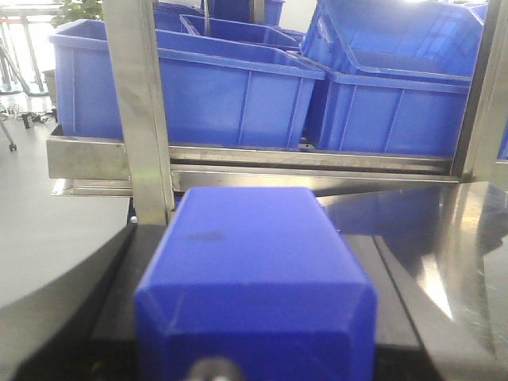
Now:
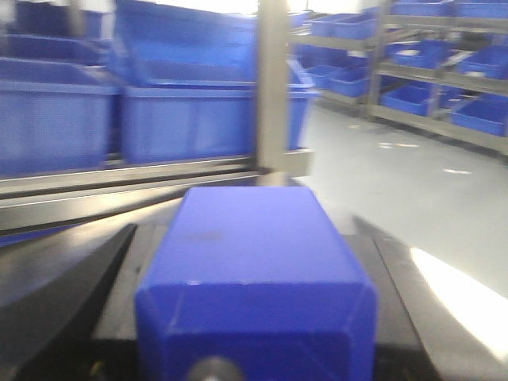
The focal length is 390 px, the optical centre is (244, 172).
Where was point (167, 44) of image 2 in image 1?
[366, 30]
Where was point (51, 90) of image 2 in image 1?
[268, 71]
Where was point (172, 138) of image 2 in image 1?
[368, 129]
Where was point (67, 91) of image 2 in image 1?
[280, 72]
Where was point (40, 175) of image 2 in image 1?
[246, 149]
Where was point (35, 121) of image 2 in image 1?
[248, 99]
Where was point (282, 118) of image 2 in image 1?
[503, 121]
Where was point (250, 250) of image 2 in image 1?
moved
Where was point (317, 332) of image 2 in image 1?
on the gripper
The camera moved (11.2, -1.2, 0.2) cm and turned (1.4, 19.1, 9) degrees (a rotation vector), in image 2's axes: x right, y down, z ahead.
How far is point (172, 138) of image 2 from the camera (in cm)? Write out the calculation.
Match in image 1: (368, 129)
Lens distortion: small
With the camera's turn undone = (368, 129) rotated by (-1.4, -19.1, -9) degrees = (227, 132)
Parallax in x = 227 - 172 = 55 px
Pixels from centre = 227 - 244 = -17 px
Depth = (focal length * move right - pixels from centre * move ahead) / parallax = (390 * 11.2 - (-17) * 0.2) / 55 = (4368 - (-3.4)) / 55 = 4371.4 / 55 = 79.5 cm
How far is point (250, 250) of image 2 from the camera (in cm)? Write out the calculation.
Match in image 1: it moved, so can't triangulate
Depth by eye ≈ 8.0 cm
